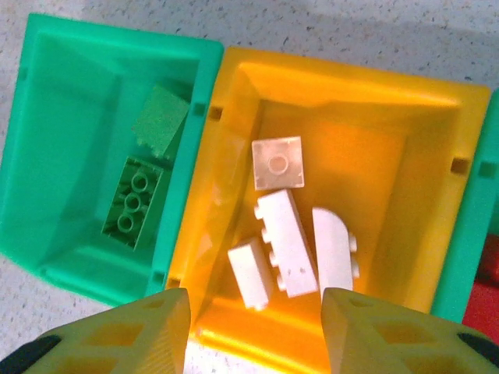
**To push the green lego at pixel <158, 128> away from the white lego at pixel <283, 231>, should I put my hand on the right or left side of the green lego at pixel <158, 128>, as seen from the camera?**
right

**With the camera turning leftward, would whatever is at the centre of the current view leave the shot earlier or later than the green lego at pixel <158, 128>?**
earlier

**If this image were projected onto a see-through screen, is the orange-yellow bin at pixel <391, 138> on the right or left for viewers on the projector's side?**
right

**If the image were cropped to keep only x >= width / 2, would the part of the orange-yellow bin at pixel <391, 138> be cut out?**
no

